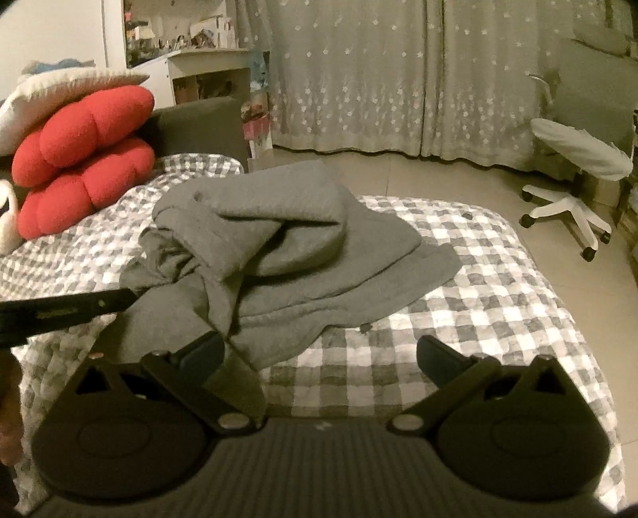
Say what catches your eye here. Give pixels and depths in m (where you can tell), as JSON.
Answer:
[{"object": "grey garment", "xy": [278, 255], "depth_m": 0.214}, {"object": "white pillow", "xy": [60, 96]}, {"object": "bare checked bedspread", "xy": [499, 287], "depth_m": 0.238}, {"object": "white swivel chair", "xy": [574, 187]}]

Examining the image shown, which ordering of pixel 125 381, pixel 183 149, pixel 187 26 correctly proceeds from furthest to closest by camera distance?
pixel 187 26 > pixel 183 149 > pixel 125 381

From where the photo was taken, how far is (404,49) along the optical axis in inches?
51.01

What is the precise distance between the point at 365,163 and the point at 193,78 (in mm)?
1117

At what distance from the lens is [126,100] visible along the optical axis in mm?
425

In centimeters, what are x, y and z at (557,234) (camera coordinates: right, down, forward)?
(104.7, -13.0, 99.4)

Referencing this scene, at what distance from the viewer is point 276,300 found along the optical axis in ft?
0.72

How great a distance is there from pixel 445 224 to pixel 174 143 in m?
0.60

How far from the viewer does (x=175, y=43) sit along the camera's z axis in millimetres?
1171

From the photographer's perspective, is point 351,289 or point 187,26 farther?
point 187,26

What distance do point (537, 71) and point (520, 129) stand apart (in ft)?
1.33

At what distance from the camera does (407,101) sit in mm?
1483

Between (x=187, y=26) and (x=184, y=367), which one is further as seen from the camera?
(x=187, y=26)

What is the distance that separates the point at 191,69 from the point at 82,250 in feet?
3.53

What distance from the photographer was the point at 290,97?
162.6 cm

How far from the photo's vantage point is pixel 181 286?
0.20 meters

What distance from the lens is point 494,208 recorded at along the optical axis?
118.3 cm

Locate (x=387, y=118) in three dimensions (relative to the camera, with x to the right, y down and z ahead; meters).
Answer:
(0.398, -0.872, 1.584)
